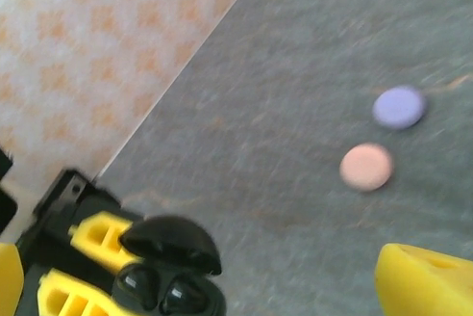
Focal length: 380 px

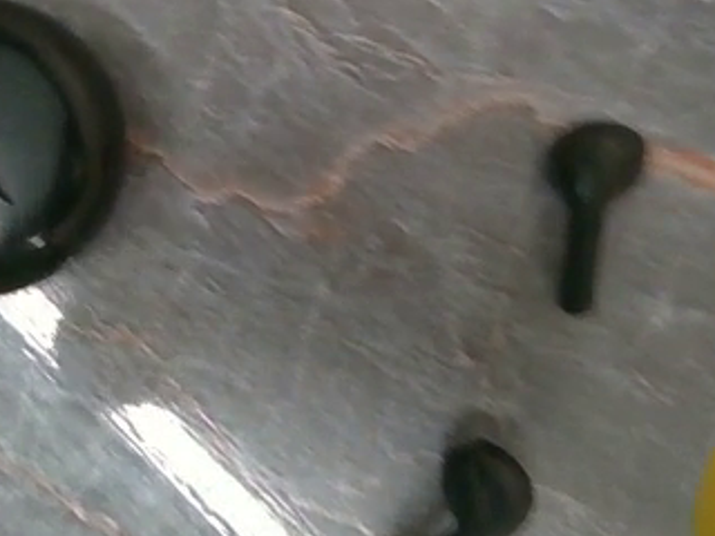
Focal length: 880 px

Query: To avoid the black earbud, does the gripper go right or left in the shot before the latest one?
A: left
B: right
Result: B
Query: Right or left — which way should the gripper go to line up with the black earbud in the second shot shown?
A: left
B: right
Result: B
